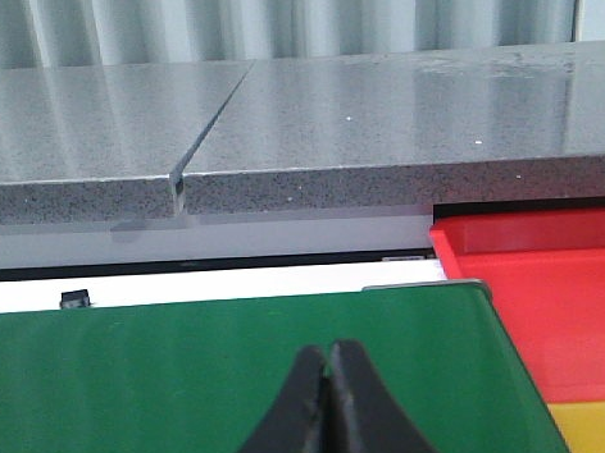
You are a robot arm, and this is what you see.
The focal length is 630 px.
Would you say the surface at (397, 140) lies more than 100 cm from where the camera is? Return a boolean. false
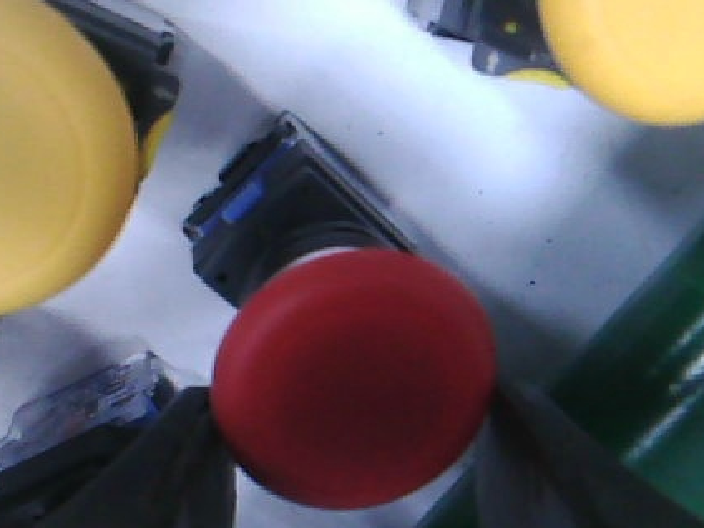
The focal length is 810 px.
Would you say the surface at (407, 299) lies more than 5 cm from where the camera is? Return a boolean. true
